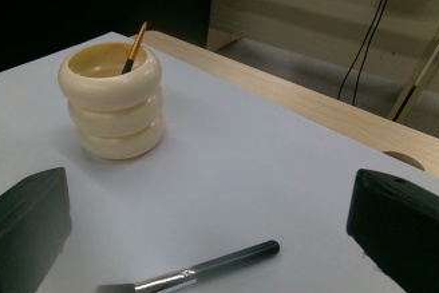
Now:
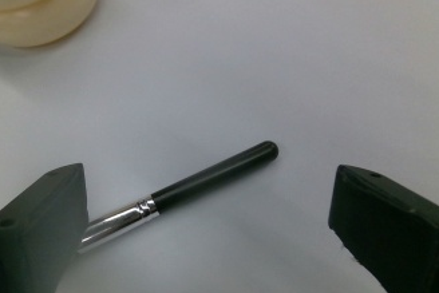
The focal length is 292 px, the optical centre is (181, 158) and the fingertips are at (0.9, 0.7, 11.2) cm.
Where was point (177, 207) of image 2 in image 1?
[208, 279]
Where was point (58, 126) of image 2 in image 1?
[124, 212]
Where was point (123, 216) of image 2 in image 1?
[171, 278]
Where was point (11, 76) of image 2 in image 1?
[97, 176]
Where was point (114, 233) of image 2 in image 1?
[163, 290]
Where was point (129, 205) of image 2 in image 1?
[175, 272]
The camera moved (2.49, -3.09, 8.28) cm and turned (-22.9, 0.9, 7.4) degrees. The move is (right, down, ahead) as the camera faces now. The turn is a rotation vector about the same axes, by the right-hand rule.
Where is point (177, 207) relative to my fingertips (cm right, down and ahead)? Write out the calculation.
In image 1: (208, 279)
Lens distortion: small
With the camera's turn undone = (208, 279) rotated by (22.9, -0.9, -7.4) degrees = (208, 152)
Disparity in y = 152 - 207 = -55 px
Pixels from centre = 152 - 158 = -6 px
Depth = (focal length * move down - pixels from centre * move ahead) / disparity = (292 * (-3.09) - (-6) * 8.28) / (-55) = (-902.28 - (-49.68)) / (-55) = -852.6 / (-55) = 15.5 cm
Right of the camera = (x - centre x) * depth / focal length = (177 - 181) * 15.5 / 292 = -0.2 cm
Down from the camera = (y - centre y) * depth / focal length = (207 - 158) * 15.5 / 292 = 2.6 cm
From the fingertips = (right, down, depth) - fingertips = (-0.2, 2.6, 15.5) - (0.9, 0.7, 11.2) = (-1.1, 1.9, 4.3) cm
Between the fingers? no
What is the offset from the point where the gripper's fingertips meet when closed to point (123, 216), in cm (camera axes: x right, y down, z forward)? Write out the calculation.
In image 1: (171, 278)
Lens distortion: small
With the camera's turn undone = (171, 278) rotated by (22.9, -0.9, -7.4) degrees = (174, 156)
Disparity in y = 156 - 216 = -60 px
Pixels from centre = 156 - 158 = -2 px
Depth = (focal length * move down - pixels from centre * move ahead) / disparity = (292 * (-3.09) - (-2) * 8.28) / (-60) = (-902.28 - (-16.56)) / (-60) = -885.72 / (-60) = 14.8 cm
Right of the camera = (x - centre x) * depth / focal length = (123 - 181) * 14.8 / 292 = -2.9 cm
Down from the camera = (y - centre y) * depth / focal length = (216 - 158) * 14.8 / 292 = 2.9 cm
From the fingertips = (right, down, depth) - fingertips = (-2.9, 2.9, 14.8) - (0.9, 0.7, 11.2) = (-3.8, 2.2, 3.6) cm
Between the fingers? no
